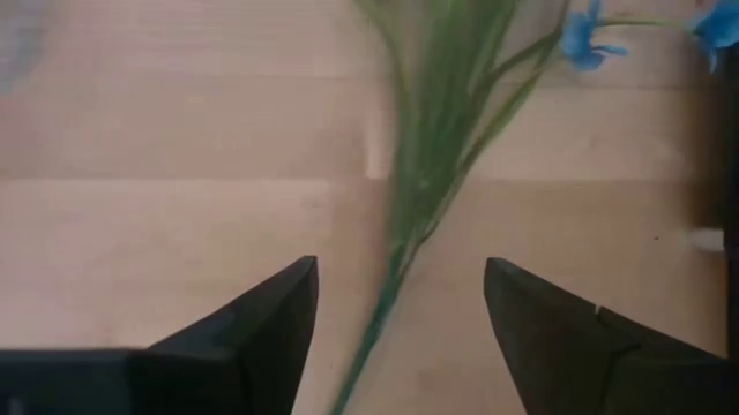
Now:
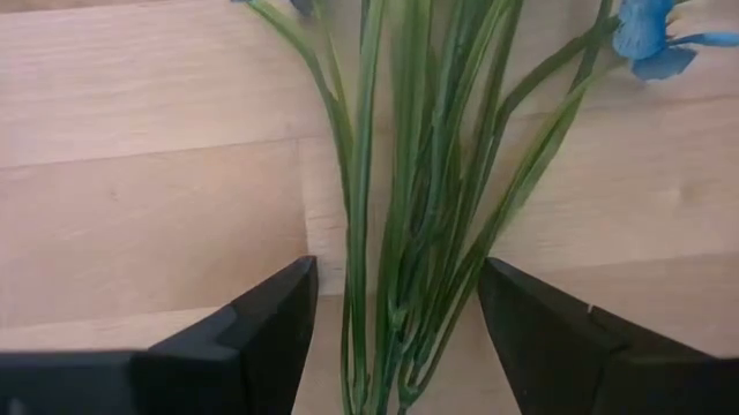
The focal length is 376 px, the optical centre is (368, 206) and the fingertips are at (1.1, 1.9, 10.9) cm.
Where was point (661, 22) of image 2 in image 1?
[586, 35]
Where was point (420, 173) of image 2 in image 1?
[441, 105]
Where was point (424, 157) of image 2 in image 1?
[444, 96]
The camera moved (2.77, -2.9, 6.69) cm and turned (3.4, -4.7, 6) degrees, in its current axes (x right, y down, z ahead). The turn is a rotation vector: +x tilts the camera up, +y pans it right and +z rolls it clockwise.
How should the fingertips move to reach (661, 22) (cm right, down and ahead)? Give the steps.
In image 1: (586, 35)
Lens distortion: small
Without the rotation = (586, 35) rotated by (-3.4, 4.7, -6) degrees = (604, 30)
Shift in x = 604 − 661 = -57 px
Pixels from centre = 604 − 368 = 236 px
Depth = (focal length × move right − pixels from centre × move ahead) / shift = (376 × 2.77 − 236 × 6.69) / (-57) = (1041.52 − 1578.84) / (-57) = -537.32 / (-57) = 9.4 cm
Right of the camera = (x − centre x) × depth / focal length = (661 − 368) × 9.4 / 376 = 7.3 cm
Down from the camera = (y − centre y) × depth / focal length = (22 − 206) × 9.4 / 376 = -4.6 cm
From the fingertips = (right, down, depth) − fingertips = (7.3, -4.6, 9.4) − (1.1, 1.9, 10.9) = (6.2, -6.5, -1.5) cm
Between the fingers? no
